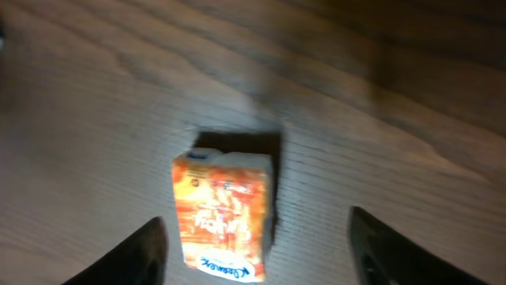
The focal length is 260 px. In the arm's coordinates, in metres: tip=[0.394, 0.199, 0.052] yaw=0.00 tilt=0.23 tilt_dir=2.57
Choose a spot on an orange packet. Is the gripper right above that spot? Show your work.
Orange packet: pixel (220, 180)
Spot straight below the gripper: (264, 192)
Gap right in the picture ≈ -0.022 m
Gap up in the picture ≈ 0.004 m
Picture right, in the arm's axes = (cos(yaw), sin(yaw)) = (cos(0.00), sin(0.00)) = (1.000, 0.000)
Picture up, in the arm's axes = (-sin(yaw), cos(yaw)) = (0.000, 1.000)
Move = gap right * picture right + gap up * picture up = -0.022 * (1.000, 0.000) + 0.004 * (0.000, 1.000) = (-0.022, 0.004) m
Target = tip + move = (0.394, 0.199) + (-0.022, 0.004) = (0.372, 0.203) m
Distance to move = sqrt((-0.022)^2 + 0.004^2) = 0.022 m
Lined up (within 0.02 m)? 0.022 >= 0.02, so no
